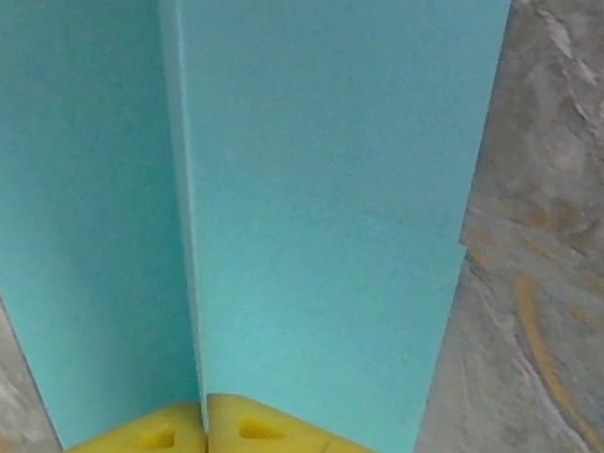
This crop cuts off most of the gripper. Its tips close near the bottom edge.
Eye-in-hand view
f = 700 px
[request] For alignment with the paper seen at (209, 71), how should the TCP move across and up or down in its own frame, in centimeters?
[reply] right 0.1 / up 3.4
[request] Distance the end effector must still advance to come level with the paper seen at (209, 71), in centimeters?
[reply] 5.3
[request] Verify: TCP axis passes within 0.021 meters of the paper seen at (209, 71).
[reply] nope
